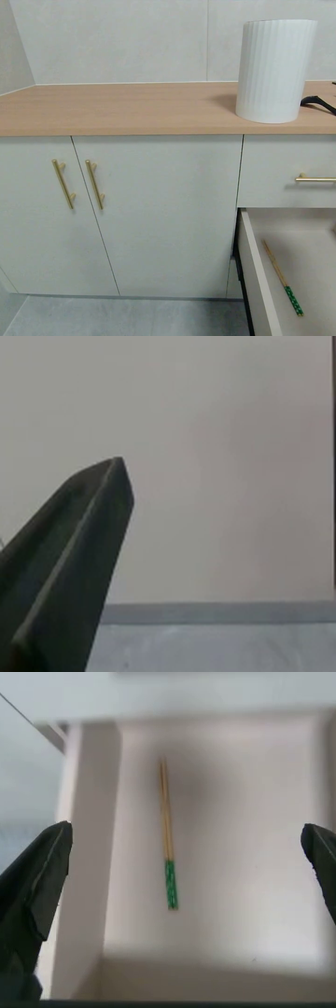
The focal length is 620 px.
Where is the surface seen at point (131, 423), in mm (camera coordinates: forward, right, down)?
(641, -34, -81)

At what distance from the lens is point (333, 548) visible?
2.349 feet

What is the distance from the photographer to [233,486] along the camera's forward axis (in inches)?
26.55

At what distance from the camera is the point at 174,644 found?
90.9 centimetres

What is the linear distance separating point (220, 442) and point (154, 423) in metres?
0.07

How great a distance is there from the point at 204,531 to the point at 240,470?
102 mm

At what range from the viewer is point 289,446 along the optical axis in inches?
24.62

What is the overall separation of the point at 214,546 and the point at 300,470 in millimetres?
156

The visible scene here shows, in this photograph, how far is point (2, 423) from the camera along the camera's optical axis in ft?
2.19

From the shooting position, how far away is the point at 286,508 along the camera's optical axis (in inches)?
26.91

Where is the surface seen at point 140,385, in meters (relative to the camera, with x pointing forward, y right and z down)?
(0.609, -0.024, -0.114)

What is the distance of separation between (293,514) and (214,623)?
0.29 m

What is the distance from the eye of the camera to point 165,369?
59.1cm

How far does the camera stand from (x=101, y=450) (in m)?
0.67

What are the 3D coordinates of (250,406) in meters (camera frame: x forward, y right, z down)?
(0.603, 0.082, -0.097)

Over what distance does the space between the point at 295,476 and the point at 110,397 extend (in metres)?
0.21

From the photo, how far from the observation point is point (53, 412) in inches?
25.45
